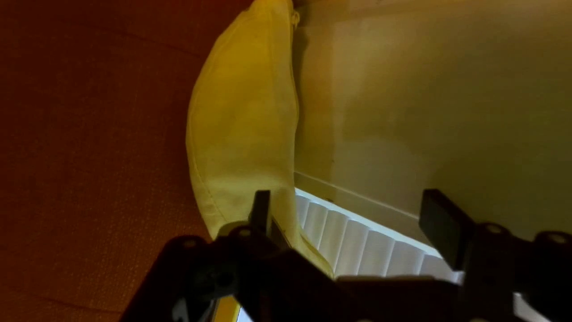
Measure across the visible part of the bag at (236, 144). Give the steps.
Real size ≈ 6.6 cm
Endpoints: (187, 151), (295, 137)
Size in the image = √((295 − 187)² + (151 − 137)²) = 109 px
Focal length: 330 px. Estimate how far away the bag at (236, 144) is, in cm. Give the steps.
Depth = focal length × real size ÷ size in the image = 330 × 6.6 ÷ 109 = 20.0 cm
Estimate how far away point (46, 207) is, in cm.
22.9
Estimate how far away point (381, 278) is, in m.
0.098
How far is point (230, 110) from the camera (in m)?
0.193
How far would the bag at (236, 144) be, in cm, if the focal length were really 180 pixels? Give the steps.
Depth = focal length × real size ÷ size in the image = 180 × 6.6 ÷ 109 = 10.9 cm
